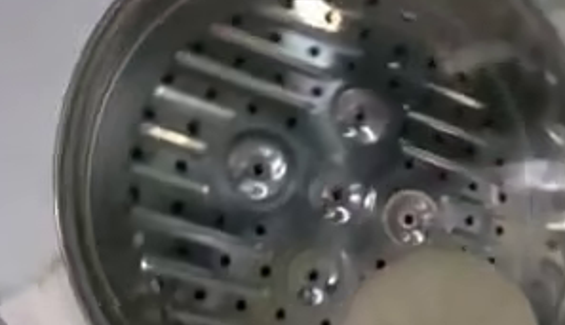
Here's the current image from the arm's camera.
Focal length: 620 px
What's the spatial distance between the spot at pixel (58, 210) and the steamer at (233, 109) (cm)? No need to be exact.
~12 cm

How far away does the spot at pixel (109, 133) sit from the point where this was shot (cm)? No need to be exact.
~37 cm

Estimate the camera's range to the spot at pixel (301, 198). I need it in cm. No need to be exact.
~39 cm

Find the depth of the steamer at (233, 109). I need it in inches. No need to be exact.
~15 in

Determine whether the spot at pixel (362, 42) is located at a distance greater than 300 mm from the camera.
Yes

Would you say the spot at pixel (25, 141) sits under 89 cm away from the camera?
Yes

